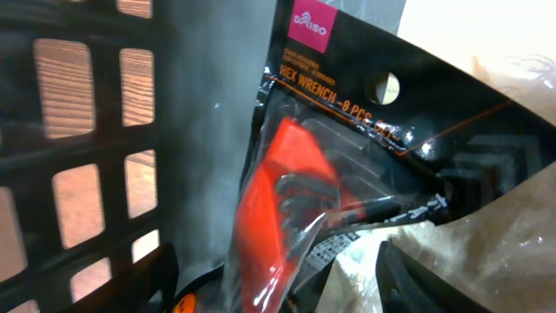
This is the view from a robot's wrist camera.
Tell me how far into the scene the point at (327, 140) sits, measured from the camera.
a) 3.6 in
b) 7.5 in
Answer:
a)
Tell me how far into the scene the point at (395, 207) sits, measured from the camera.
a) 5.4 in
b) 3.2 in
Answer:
b)
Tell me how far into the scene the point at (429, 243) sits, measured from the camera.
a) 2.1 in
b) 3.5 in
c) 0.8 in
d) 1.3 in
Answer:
b)
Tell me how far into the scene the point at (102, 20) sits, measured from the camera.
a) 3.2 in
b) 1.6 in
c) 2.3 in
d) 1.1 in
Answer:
a)
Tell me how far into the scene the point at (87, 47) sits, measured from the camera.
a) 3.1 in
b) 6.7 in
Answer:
a)
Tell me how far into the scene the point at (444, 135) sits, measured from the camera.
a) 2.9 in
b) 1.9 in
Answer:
a)
